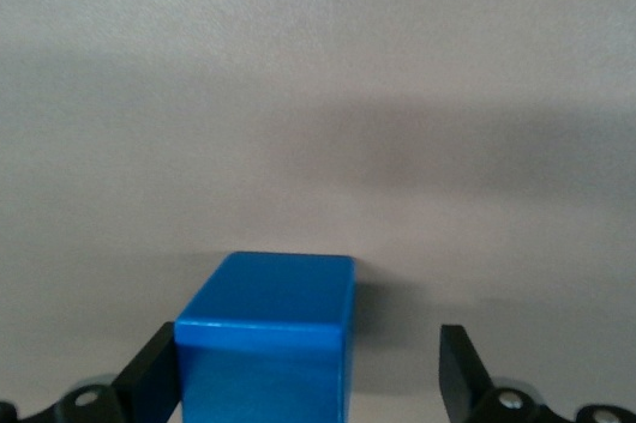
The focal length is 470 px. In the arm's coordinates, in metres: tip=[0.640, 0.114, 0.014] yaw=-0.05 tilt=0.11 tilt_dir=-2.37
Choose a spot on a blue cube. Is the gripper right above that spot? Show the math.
Blue cube: pixel (265, 355)
Where the gripper would land: (319, 339)
Gap right in the picture ≈ -0.010 m
Gap up in the picture ≈ 0.016 m (as if seen from straight overhead; perspective puts the point's pixel below the landing spot)
Picture right, in the arm's axes = (cos(yaw), sin(yaw)) = (cos(-0.05), sin(-0.05)) = (0.999, -0.050)
Picture up, in the arm's axes = (-sin(yaw), cos(yaw)) = (0.050, 0.999)
Move = gap right · picture right + gap up · picture up = -0.010 · (0.999, -0.050) + 0.016 · (0.050, 0.999) = (-0.009, 0.016) m
New position = tip + move = (0.640, 0.114) + (-0.009, 0.016) = (0.631, 0.130) m
Distance to move = √((-0.009)² + 0.016²) = 0.018 m
Lined up (within 0.02 m)? 0.018 < 0.02, so yes
